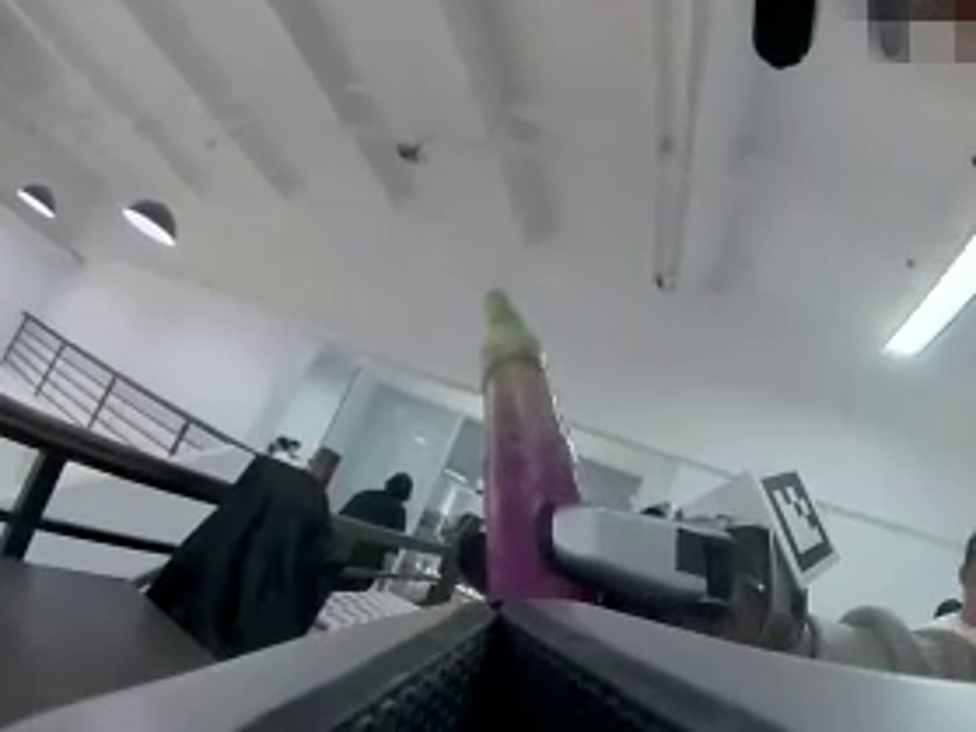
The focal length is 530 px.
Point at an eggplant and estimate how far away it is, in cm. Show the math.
Position in the image: (533, 467)
Edge pixels: (483, 447), (567, 443)
Span in the image = sqrt((567 - 483)**2 + (447 - 443)**2) = 84 px
Real span ~ 3.6 cm
Depth = focal length * real span / span in the image = 530 * 3.6 / 84 = 22.7 cm
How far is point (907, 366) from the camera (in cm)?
321.4
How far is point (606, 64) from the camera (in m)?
2.677
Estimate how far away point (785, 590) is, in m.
0.214
